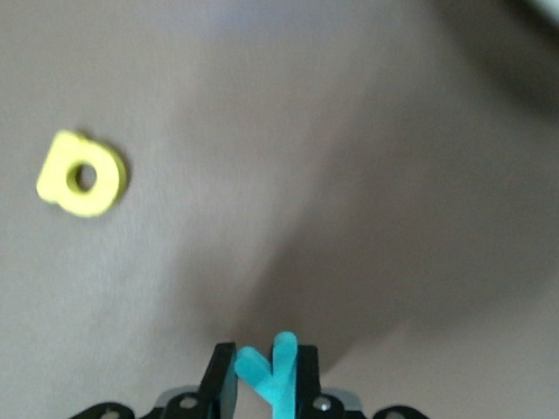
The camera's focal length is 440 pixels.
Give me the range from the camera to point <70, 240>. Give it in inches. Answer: 6.3
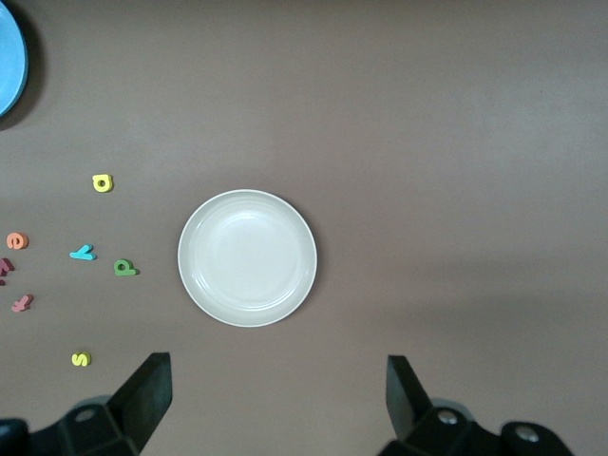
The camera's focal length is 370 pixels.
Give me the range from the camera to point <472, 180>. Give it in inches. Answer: 20.4
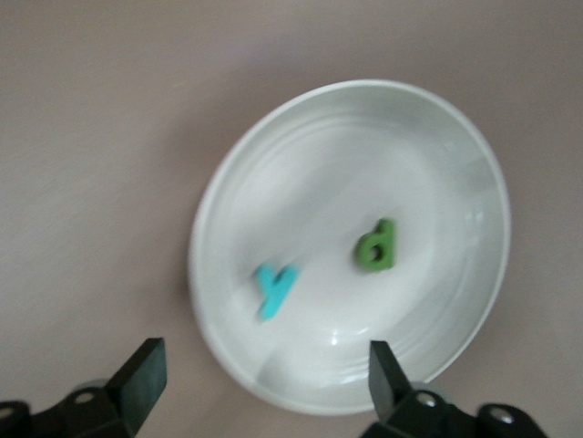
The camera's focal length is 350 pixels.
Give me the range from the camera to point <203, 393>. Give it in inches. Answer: 8.6
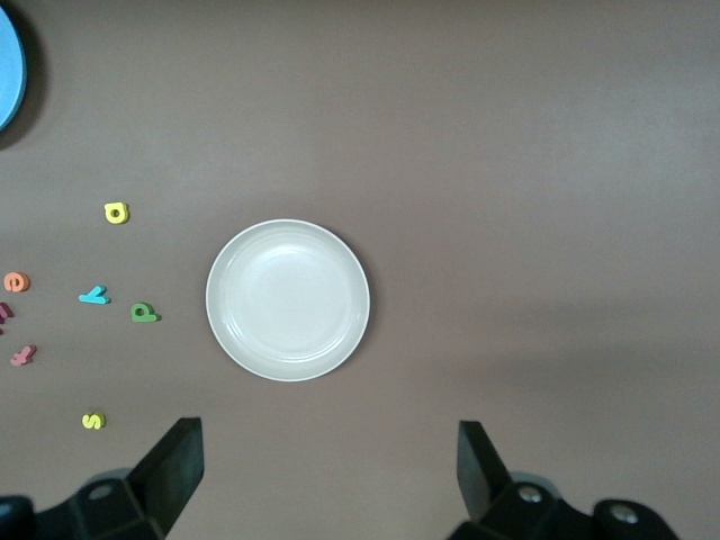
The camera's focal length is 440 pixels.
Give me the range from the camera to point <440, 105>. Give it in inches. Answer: 20.1
